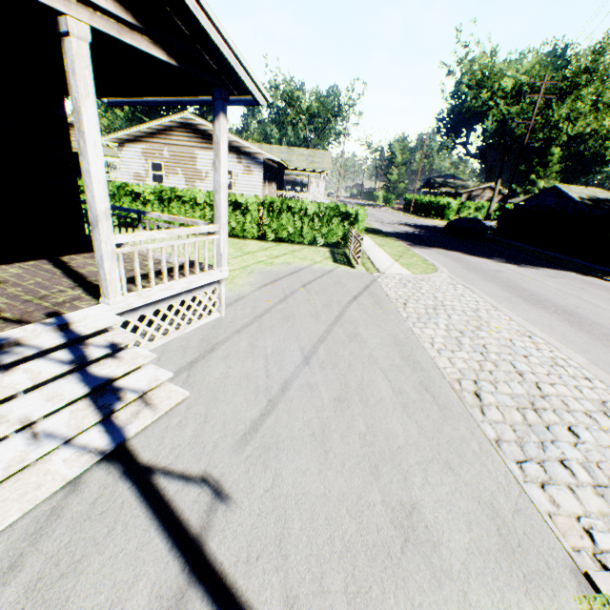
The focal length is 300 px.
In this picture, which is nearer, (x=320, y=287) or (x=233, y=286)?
(x=233, y=286)

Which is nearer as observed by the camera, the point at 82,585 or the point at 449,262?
the point at 82,585

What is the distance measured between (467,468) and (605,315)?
32.9 ft

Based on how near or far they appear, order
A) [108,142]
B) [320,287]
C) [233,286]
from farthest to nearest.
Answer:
[108,142] > [320,287] > [233,286]

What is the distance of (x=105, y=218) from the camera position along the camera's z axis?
13.8 feet

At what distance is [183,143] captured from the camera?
842 inches

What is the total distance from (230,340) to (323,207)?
1100cm

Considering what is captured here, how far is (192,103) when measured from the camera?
6.42 meters

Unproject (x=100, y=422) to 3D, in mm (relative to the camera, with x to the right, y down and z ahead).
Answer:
(-2435, 1402, 3633)

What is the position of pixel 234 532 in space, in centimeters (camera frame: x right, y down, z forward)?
(-65, 211, 283)

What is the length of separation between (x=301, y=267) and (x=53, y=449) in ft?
31.4

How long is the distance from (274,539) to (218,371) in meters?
2.81

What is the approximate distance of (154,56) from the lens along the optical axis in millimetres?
4285

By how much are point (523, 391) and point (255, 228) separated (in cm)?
1351

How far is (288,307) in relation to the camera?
804 cm

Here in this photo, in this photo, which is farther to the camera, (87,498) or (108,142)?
(108,142)

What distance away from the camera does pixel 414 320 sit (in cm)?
798

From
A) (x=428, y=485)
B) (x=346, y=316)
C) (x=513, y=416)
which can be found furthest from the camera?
(x=346, y=316)

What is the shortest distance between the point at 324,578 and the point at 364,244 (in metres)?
16.8

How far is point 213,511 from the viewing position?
2.98 metres

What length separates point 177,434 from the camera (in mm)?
3818

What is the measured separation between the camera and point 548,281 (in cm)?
1379

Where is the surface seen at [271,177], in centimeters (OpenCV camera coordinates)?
(-300, -1128, 2703)
